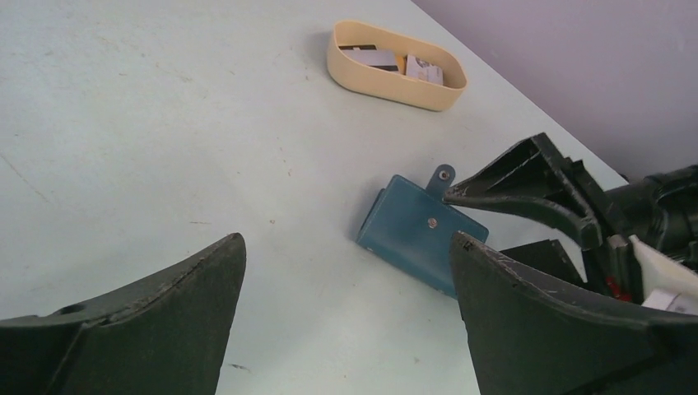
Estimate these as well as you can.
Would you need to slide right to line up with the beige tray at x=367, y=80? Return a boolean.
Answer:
True
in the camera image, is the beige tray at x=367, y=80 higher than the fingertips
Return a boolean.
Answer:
True.
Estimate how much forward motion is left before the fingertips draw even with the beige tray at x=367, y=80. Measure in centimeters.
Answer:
30 cm.
